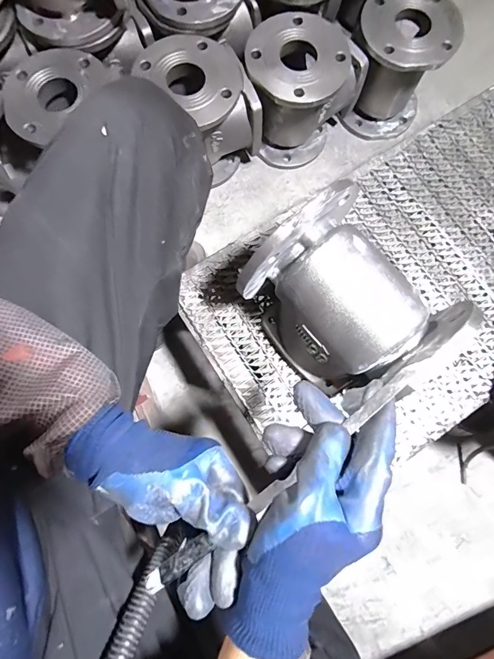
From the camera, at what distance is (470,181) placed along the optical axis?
53.9 cm

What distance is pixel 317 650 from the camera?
39.1cm

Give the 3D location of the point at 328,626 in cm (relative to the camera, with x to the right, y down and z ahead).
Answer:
(9.3, 33.6, 42.1)

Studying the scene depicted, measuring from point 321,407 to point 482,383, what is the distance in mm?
347

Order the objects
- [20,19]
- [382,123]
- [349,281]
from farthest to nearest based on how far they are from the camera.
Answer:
[382,123]
[20,19]
[349,281]

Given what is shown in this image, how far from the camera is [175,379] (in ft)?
2.304

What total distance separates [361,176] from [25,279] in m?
0.479

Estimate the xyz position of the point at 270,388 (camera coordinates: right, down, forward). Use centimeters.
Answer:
(3.3, 8.1, 50.0)

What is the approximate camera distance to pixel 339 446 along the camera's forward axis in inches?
10.05

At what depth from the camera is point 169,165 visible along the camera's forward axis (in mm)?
312

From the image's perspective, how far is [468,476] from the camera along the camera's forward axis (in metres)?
0.669

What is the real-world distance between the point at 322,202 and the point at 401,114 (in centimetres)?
60.5

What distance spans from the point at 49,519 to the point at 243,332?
30.1cm

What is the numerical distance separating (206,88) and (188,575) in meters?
0.655

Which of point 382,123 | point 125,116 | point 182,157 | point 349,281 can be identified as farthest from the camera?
point 382,123

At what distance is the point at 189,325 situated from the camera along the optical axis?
51.3 centimetres

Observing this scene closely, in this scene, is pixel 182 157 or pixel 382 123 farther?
pixel 382 123

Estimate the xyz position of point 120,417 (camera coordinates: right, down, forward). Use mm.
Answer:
(-97, 67, 280)

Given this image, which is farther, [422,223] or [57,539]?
[422,223]

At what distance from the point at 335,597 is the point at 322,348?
528 mm

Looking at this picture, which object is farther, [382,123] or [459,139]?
[382,123]

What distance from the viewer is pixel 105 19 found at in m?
0.561

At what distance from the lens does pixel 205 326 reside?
511 mm
